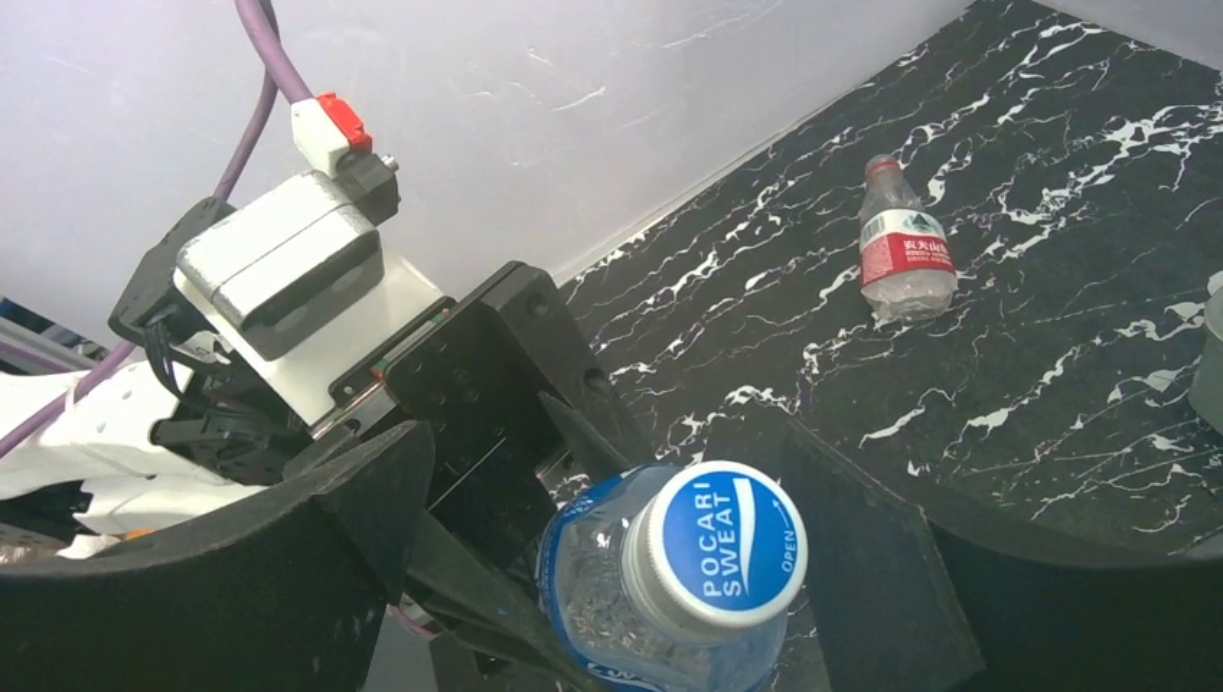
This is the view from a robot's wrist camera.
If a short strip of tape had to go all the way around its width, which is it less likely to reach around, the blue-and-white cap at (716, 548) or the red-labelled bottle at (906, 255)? the red-labelled bottle
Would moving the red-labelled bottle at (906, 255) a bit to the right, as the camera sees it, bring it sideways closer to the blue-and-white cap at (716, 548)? no
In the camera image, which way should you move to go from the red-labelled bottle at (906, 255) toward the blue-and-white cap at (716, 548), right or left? left
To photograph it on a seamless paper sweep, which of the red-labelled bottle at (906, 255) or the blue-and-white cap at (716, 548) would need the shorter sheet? the blue-and-white cap
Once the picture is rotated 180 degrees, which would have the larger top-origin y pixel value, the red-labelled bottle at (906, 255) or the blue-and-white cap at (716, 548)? the red-labelled bottle
